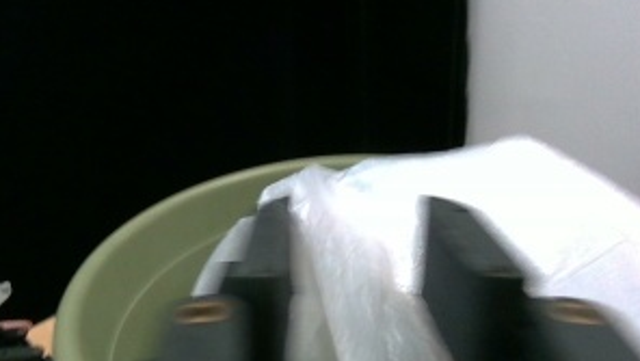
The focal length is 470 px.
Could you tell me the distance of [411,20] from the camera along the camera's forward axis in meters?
1.51

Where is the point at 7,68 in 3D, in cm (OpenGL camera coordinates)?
(-63.6, 22.8, -96.5)

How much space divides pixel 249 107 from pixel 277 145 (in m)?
0.18

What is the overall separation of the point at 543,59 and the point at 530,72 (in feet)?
0.21

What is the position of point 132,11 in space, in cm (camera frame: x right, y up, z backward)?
(-42.8, 38.5, -109.8)

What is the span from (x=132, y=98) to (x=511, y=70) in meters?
1.35

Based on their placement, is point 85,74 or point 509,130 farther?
point 509,130

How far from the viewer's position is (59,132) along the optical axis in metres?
1.06

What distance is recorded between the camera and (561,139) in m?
1.74

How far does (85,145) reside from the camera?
43.80 inches

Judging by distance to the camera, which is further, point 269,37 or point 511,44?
point 511,44

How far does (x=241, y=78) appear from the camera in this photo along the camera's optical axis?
4.484 feet

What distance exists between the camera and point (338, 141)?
1.72 m

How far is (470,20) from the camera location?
1.85 metres

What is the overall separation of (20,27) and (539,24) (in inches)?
61.60

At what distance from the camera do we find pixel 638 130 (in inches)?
61.32

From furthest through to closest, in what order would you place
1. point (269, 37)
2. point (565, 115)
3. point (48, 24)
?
point (565, 115), point (269, 37), point (48, 24)

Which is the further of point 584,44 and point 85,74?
point 584,44

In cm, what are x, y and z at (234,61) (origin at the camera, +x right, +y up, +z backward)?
(-23.8, 33.0, -133.5)

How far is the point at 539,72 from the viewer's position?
5.655 ft

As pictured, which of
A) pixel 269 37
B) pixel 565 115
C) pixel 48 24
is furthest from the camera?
pixel 565 115

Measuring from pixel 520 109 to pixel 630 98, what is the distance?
1.206 ft

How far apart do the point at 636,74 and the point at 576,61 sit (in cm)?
18.8
